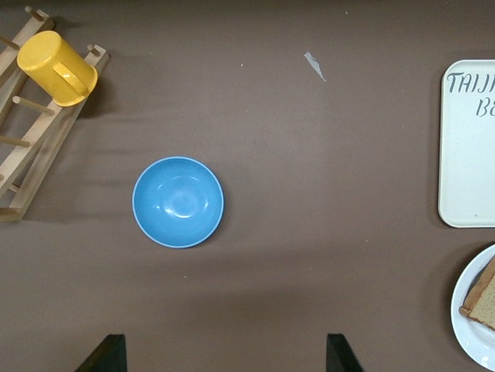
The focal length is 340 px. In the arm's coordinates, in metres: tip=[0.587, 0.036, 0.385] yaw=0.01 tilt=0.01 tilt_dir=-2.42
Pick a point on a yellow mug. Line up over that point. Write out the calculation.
Yellow mug: at (46, 57)
Where the gripper would land: (245, 228)
Gap right in the picture ≈ -0.240 m
Gap up in the picture ≈ 0.236 m
Picture right, in the arm's axes = (cos(yaw), sin(yaw)) = (cos(0.01), sin(0.01)) = (1.000, 0.010)
Picture up, in the arm's axes = (-sin(yaw), cos(yaw)) = (-0.010, 1.000)
Move = gap right * picture right + gap up * picture up = -0.240 * (1.000, 0.010) + 0.236 * (-0.010, 1.000) = (-0.242, 0.234) m
Goal = tip + move = (0.587, 0.036) + (-0.242, 0.234) = (0.345, 0.270) m
Length of the move = sqrt((-0.242)^2 + 0.234^2) = 0.337 m
Already lined up (within 0.02 m)? 0.337 >= 0.02, so no
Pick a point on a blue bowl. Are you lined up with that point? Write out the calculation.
Blue bowl: at (179, 203)
Where the gripper would land: (245, 228)
Gap right in the picture ≈ -0.103 m
Gap up in the picture ≈ 0.042 m
Picture right, in the arm's axes = (cos(yaw), sin(yaw)) = (cos(0.01), sin(0.01)) = (1.000, 0.010)
Picture up, in the arm's axes = (-sin(yaw), cos(yaw)) = (-0.010, 1.000)
Move = gap right * picture right + gap up * picture up = -0.103 * (1.000, 0.010) + 0.042 * (-0.010, 1.000) = (-0.103, 0.041) m
Goal = tip + move = (0.587, 0.036) + (-0.103, 0.041) = (0.484, 0.077) m
Length of the move = sqrt((-0.103)^2 + 0.041^2) = 0.111 m
Lined up (within 0.02 m)? 0.111 >= 0.02, so no
